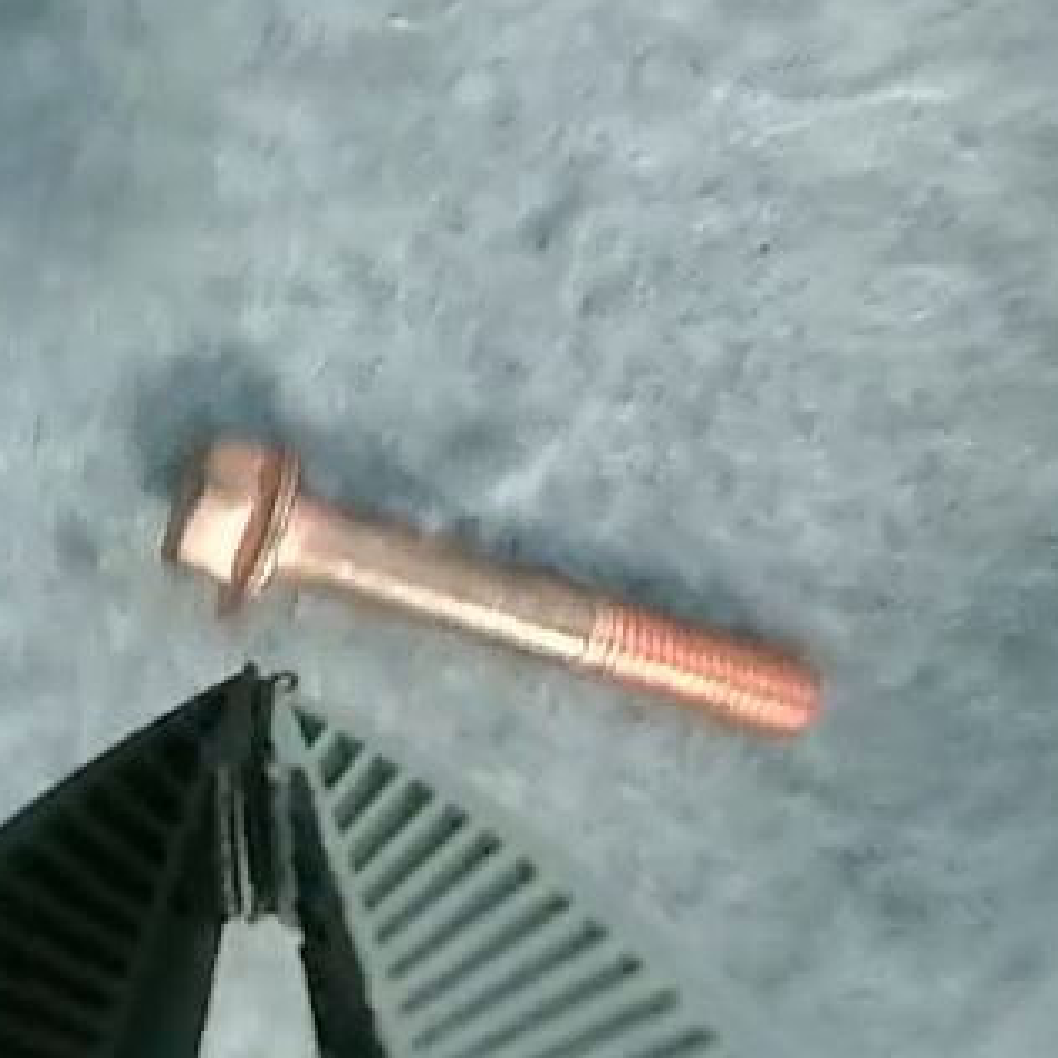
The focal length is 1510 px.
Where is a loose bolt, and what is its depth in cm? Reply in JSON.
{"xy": [473, 590], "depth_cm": 17.0}
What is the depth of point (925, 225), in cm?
16.3
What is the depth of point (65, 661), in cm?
17.1
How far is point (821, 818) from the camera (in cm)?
18.1
